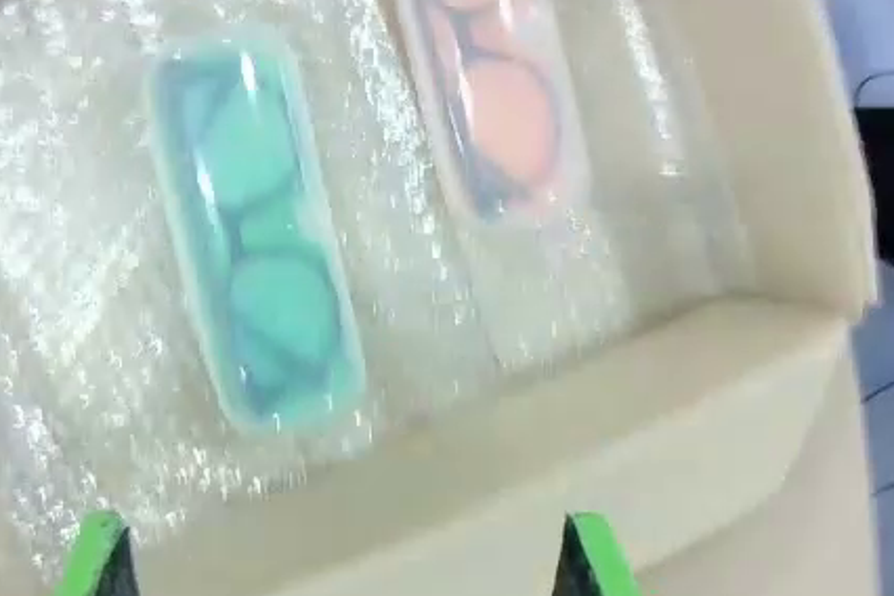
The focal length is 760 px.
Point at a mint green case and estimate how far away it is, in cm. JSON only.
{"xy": [233, 141], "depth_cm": 27.5}
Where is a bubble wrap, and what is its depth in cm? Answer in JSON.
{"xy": [5, 126], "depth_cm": 27.5}
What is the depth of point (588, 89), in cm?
31.3
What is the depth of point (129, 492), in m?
0.309
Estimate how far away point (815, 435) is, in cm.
39.8
